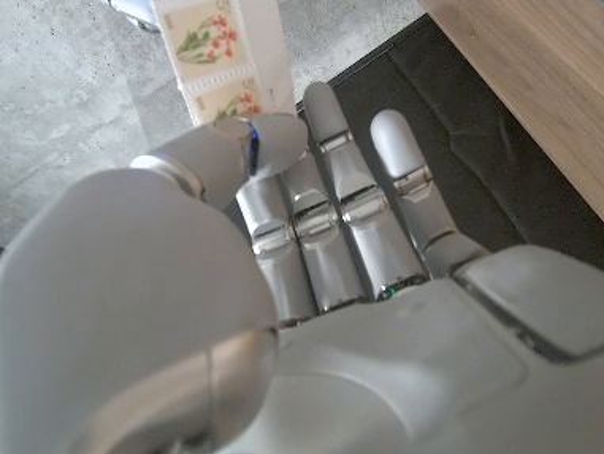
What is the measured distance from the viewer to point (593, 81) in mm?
362

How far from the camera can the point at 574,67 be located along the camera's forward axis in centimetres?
38.2

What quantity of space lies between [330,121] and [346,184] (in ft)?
0.090

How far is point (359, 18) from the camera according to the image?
0.902 meters

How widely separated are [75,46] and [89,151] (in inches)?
11.73

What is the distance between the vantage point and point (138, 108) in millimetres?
979

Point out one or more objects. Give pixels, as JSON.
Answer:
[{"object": "sheet", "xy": [213, 19]}]

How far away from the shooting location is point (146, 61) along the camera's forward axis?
0.894 m

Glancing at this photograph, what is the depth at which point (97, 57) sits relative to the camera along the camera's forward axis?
34.16 inches

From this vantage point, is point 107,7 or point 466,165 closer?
point 466,165

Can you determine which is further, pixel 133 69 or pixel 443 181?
pixel 133 69

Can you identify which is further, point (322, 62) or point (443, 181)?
point (322, 62)

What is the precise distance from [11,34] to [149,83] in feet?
0.986

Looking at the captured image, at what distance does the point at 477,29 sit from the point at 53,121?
1.053 m

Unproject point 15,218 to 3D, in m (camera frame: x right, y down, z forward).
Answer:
(-0.978, -0.027, 1.186)

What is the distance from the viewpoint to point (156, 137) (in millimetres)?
1049

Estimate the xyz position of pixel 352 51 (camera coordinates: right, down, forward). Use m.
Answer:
(0.138, -0.439, 0.954)

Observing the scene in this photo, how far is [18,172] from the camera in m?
1.060
